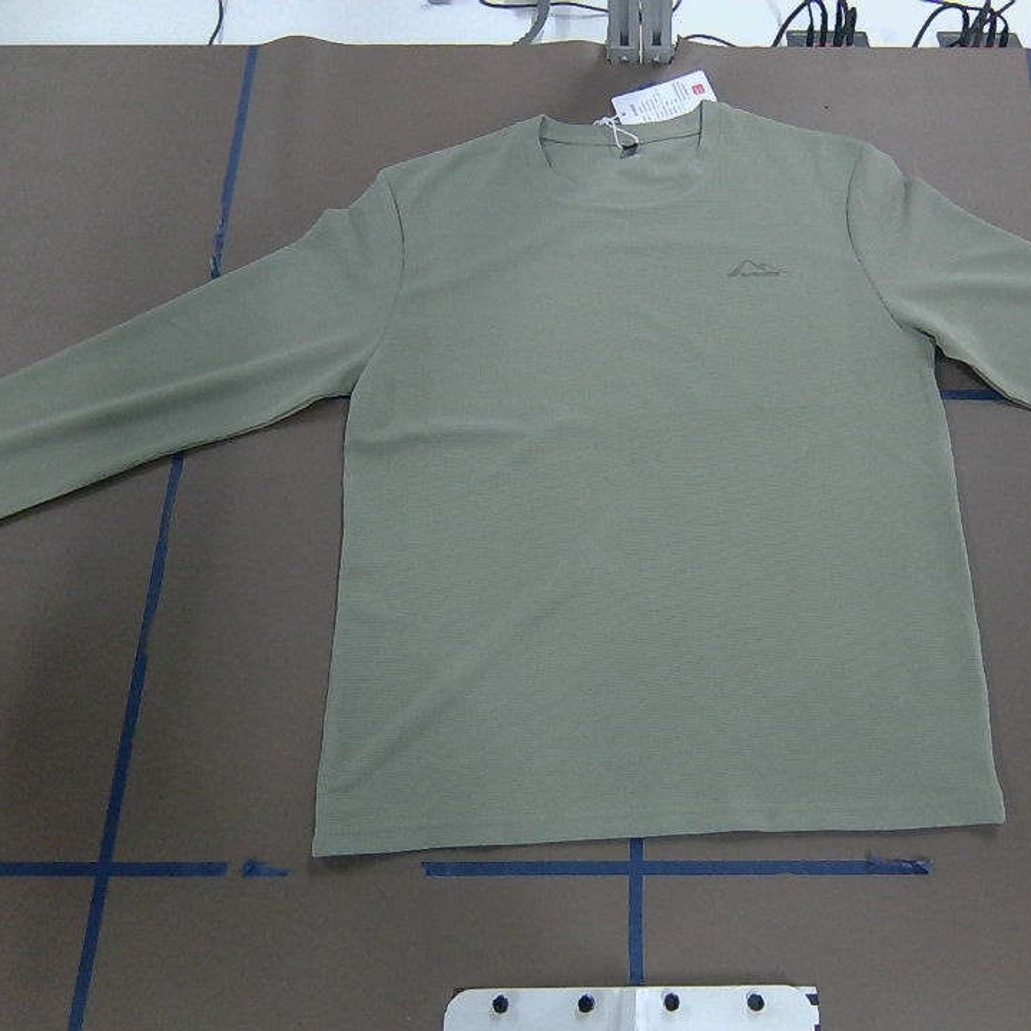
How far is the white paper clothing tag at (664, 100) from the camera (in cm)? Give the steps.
True size ≈ 10.3 cm
Edge pixels: (616, 115), (711, 84)
Size in the image = sqrt((711 - 616)^2 + (115 - 84)^2) = 100 px
Focal length ≈ 1000 px
Depth = focal length * true size / size in the image = 1000 * 10.3 / 100 = 103.0 cm
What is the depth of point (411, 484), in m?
0.864
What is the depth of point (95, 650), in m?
0.816
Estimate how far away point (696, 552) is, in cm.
84.7
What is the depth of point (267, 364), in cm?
89.3
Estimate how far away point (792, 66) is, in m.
1.030
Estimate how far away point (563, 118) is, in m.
1.014
